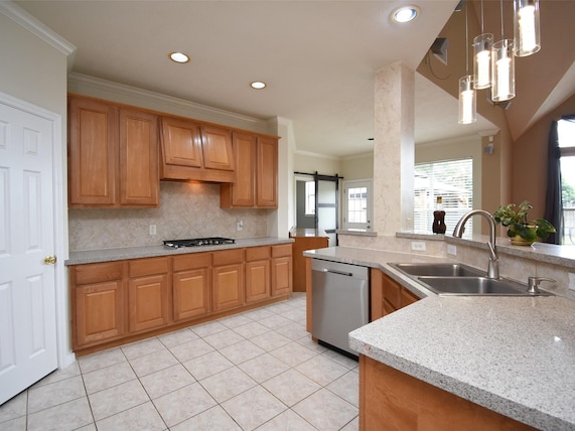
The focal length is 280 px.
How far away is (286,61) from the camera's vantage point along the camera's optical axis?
2.67m

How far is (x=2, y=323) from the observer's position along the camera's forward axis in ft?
6.14

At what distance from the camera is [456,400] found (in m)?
0.77

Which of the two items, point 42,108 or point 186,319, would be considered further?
point 186,319

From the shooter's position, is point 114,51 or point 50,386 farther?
point 114,51

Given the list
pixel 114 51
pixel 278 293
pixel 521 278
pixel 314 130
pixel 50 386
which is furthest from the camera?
pixel 314 130

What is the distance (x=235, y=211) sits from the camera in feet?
13.6

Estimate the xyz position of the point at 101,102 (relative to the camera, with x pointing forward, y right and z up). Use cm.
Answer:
(271, -183, 111)

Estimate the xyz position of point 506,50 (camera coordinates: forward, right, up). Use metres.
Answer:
(1.59, 1.21, 0.92)

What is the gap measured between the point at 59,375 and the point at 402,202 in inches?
128

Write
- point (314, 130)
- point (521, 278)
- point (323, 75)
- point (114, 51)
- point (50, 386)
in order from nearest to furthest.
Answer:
point (521, 278) → point (50, 386) → point (114, 51) → point (323, 75) → point (314, 130)

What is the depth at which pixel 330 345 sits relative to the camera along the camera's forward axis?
2.70 metres

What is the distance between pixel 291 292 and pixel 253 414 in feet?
8.28

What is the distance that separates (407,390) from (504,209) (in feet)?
5.29

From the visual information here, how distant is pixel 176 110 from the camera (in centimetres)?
353

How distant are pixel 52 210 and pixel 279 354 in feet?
7.46

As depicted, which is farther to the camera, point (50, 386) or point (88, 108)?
point (88, 108)

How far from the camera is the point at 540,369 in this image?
750 millimetres

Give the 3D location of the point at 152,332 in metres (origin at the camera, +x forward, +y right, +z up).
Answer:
(2.90, -1.41, -1.22)

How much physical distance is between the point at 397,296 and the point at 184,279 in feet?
7.19

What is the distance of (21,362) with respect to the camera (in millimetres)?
1975

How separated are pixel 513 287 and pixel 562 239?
4.13 m

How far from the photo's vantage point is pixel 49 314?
7.26 feet
